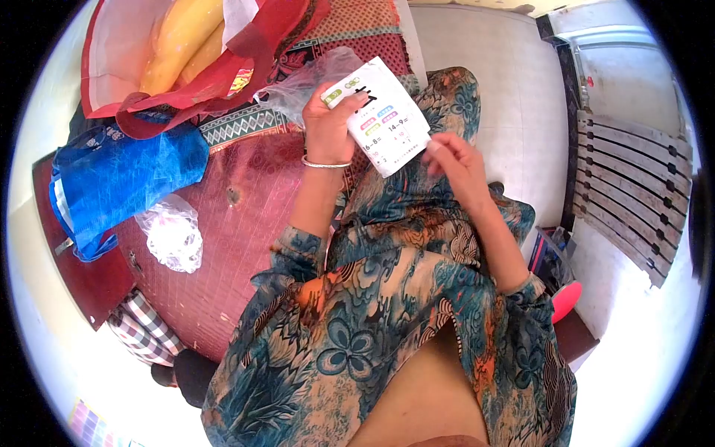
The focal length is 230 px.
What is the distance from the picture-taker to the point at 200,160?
0.417m

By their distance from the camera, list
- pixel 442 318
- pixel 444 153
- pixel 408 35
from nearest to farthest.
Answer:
pixel 442 318
pixel 444 153
pixel 408 35

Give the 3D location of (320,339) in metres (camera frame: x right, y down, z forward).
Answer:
(-0.029, 0.087, 0.161)

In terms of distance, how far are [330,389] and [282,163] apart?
1.310 ft

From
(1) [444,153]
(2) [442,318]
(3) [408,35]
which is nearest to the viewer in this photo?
(2) [442,318]

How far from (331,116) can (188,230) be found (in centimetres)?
49.1

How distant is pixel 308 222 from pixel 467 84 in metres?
0.368

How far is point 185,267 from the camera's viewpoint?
478 mm

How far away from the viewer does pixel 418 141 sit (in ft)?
0.927

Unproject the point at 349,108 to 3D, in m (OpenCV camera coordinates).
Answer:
(-0.009, -0.140, 0.244)

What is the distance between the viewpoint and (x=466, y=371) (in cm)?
13.5

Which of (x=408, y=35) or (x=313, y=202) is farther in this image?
(x=408, y=35)

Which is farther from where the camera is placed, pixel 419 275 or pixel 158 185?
pixel 158 185

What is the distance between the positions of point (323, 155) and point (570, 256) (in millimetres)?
1366

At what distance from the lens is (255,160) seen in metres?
0.432

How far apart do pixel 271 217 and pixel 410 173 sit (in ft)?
1.053

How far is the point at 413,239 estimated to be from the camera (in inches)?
11.15

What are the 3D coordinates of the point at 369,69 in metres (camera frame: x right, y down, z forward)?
(0.013, -0.179, 0.214)

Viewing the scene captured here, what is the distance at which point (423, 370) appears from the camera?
15.2cm

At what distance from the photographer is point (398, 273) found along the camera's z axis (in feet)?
0.734

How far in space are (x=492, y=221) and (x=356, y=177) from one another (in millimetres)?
261

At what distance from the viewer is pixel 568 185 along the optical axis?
878 mm
